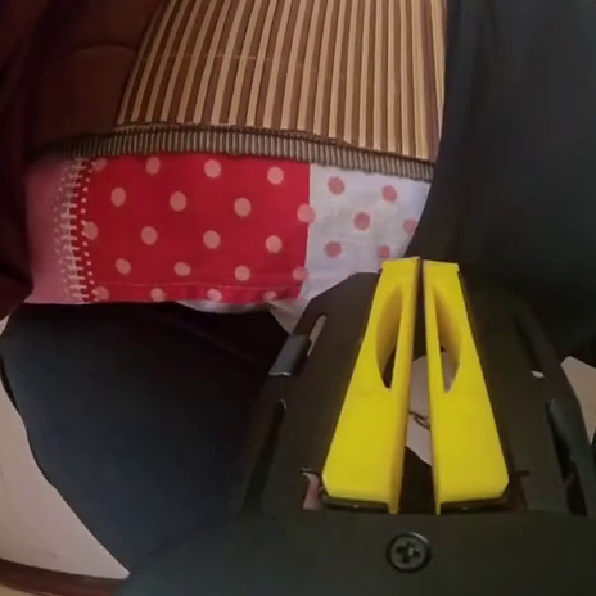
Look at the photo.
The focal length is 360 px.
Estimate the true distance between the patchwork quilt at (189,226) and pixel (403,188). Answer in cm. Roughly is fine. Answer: Roughly 12 cm.
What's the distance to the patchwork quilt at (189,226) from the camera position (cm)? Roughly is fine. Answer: Roughly 19 cm.
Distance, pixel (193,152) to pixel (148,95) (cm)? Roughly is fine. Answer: Roughly 5 cm.
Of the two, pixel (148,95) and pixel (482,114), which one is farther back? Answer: Pixel (482,114).
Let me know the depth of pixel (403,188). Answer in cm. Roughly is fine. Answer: Roughly 20 cm.
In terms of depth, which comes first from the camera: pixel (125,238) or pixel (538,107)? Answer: Pixel (125,238).
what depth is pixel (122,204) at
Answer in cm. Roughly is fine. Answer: Roughly 18 cm.
